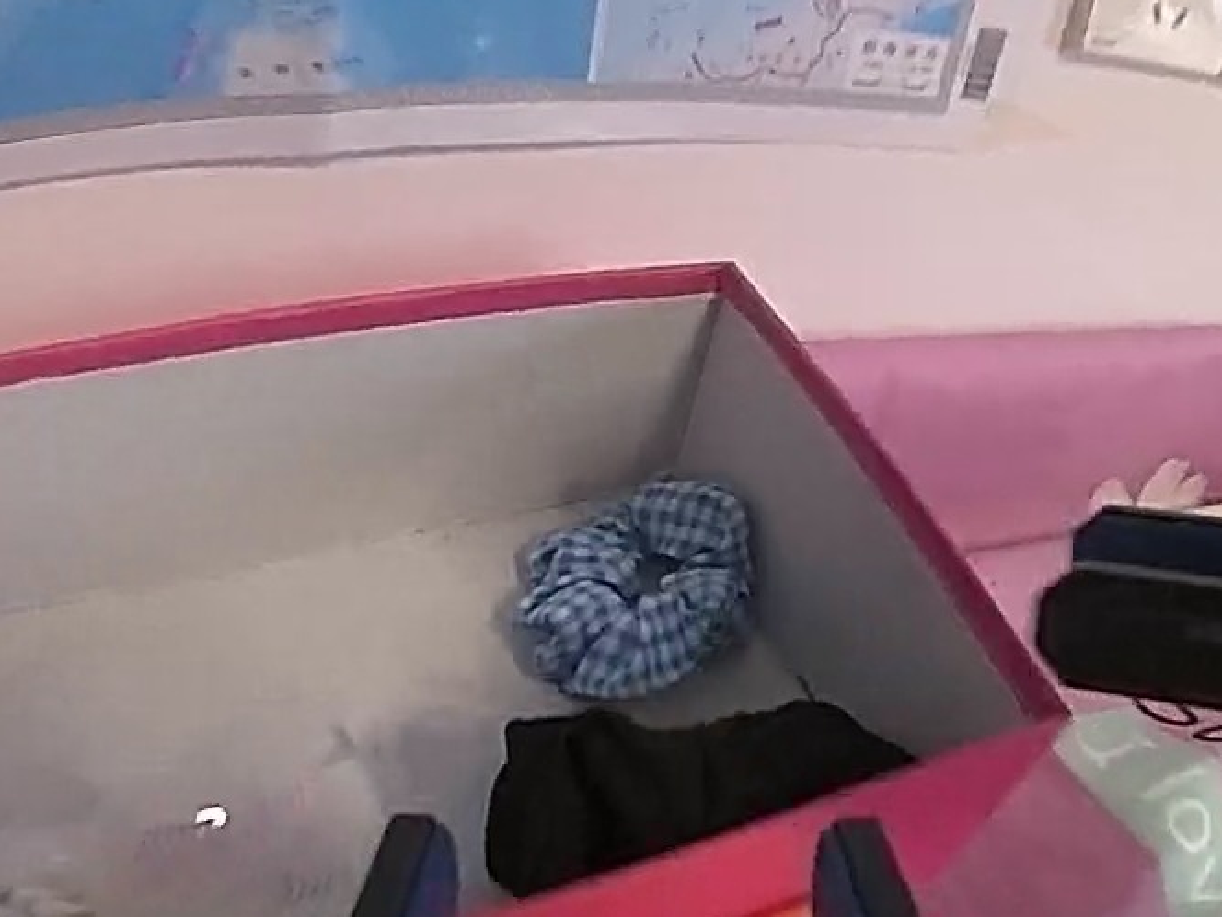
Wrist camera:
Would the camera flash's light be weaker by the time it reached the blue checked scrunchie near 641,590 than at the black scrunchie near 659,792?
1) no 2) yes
2) yes

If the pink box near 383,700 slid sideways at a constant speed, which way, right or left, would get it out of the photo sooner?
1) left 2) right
1) left

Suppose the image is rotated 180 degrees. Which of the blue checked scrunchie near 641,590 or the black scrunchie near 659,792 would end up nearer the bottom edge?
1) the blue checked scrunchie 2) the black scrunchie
1) the blue checked scrunchie

